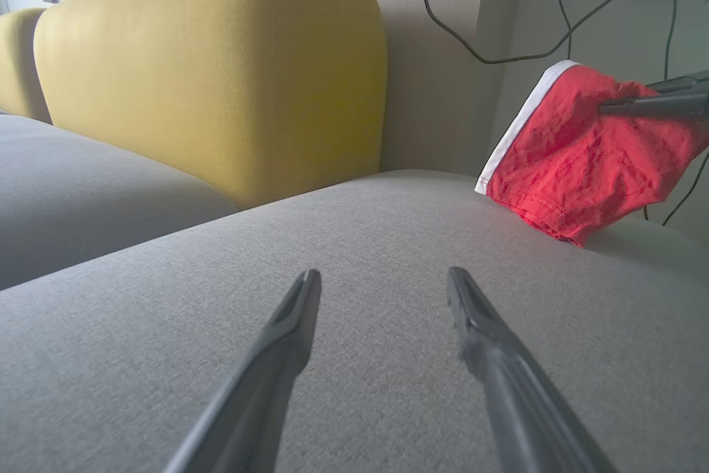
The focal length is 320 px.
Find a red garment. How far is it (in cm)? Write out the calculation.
Pixel: (578, 170)
Edges: (520, 111), (659, 202)
Size in pixels = √((659 - 520)² + (202 - 111)²) = 166 px
Actual size ≈ 15.1 cm
Distance from the camera = focal length × actual size / size in pixels = 320 × 15.1 / 166 = 29.1 cm
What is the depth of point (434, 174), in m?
0.54
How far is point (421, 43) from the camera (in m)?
0.61
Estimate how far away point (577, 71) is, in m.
0.29
